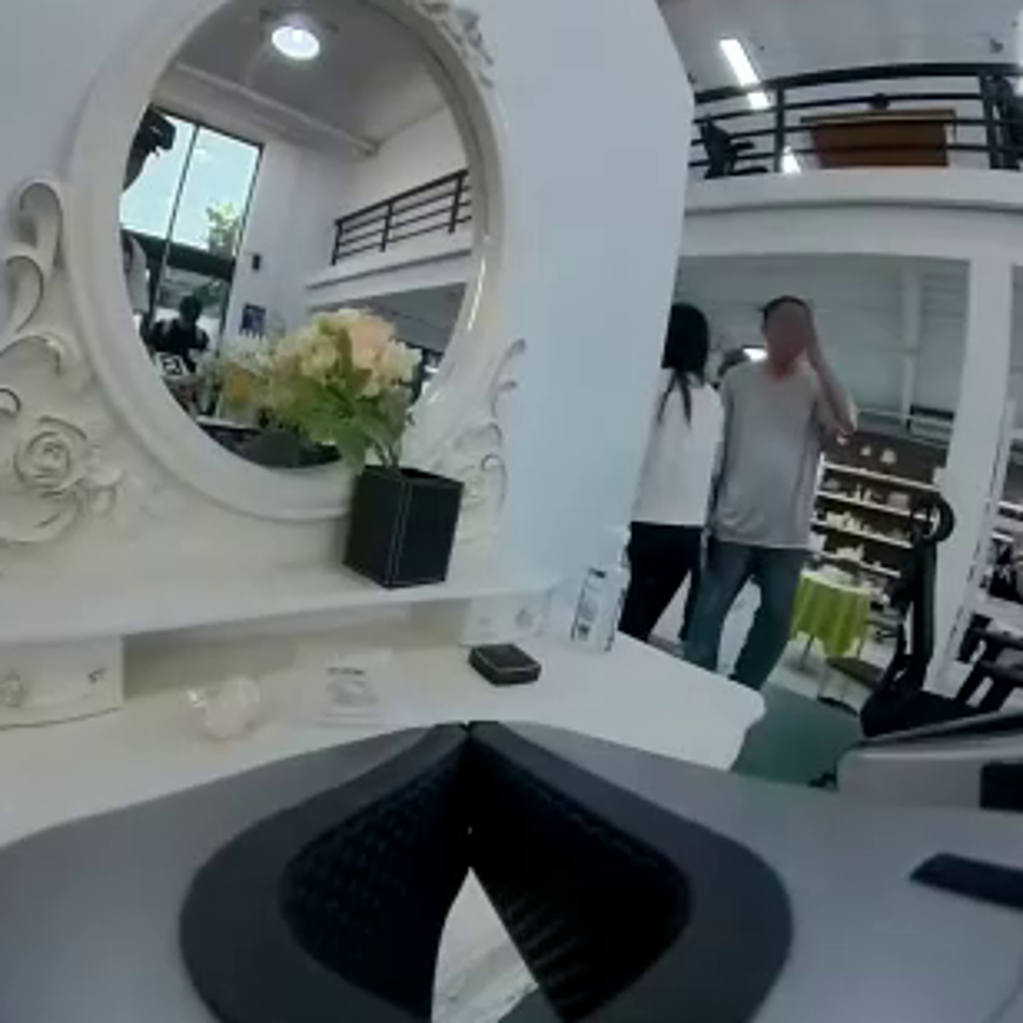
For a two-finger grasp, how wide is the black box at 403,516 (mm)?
approx. 118 mm
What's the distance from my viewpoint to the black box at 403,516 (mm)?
approx. 509 mm
